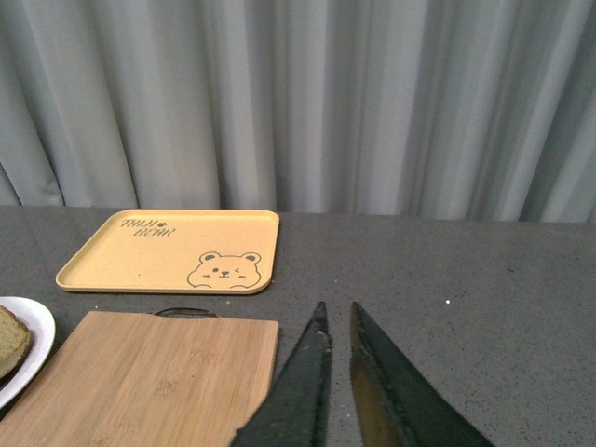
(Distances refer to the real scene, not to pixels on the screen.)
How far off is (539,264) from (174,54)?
65.6cm

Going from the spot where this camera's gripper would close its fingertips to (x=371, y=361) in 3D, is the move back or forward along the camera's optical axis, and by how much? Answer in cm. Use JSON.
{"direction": "back", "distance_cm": 2.3}

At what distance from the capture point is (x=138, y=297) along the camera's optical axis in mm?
510

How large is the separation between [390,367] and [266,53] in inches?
24.35

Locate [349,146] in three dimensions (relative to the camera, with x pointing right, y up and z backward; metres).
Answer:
(0.096, 0.153, -0.697)

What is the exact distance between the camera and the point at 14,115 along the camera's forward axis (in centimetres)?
63.9

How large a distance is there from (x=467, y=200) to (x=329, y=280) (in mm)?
347

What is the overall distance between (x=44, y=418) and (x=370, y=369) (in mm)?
396

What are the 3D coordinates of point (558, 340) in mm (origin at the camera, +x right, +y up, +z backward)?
(308, -133, -435)

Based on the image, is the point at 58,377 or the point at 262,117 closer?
the point at 58,377

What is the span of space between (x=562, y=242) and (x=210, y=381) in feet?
1.989

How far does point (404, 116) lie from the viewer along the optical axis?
62.1cm

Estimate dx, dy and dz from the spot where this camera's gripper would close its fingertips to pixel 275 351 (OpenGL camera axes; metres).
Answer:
(-0.034, -0.115, -0.312)

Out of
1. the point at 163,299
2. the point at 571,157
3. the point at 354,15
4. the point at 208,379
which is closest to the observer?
the point at 208,379

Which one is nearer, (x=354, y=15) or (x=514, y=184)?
(x=354, y=15)

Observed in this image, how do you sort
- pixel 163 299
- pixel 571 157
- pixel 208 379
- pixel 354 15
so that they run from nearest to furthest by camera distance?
pixel 208 379, pixel 163 299, pixel 354 15, pixel 571 157

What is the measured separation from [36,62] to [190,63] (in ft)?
0.826

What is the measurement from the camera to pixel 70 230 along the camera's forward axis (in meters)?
0.670

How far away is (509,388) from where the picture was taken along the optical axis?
1.241ft

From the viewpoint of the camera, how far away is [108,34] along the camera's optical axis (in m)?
0.587

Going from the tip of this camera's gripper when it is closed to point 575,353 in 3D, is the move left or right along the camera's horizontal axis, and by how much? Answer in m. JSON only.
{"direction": "right", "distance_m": 0.307}

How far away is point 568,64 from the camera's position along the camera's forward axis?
563 millimetres

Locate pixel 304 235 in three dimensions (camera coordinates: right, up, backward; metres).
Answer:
(0.010, -0.013, -0.653)

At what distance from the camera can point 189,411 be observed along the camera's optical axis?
0.341 m

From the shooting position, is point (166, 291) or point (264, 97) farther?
point (264, 97)

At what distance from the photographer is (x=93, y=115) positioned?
2.038 feet

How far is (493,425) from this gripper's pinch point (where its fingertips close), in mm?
342
